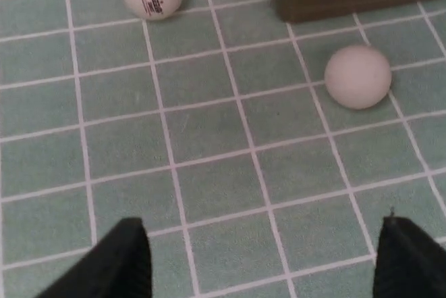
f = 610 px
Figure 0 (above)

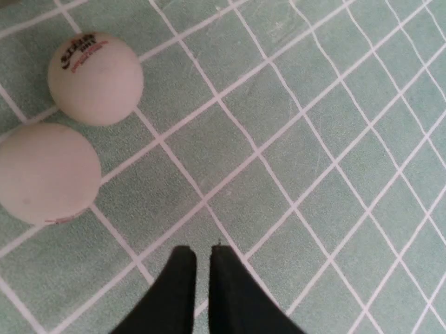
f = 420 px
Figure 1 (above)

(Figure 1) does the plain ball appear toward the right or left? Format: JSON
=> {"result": "left"}
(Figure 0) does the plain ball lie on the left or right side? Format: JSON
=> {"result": "right"}
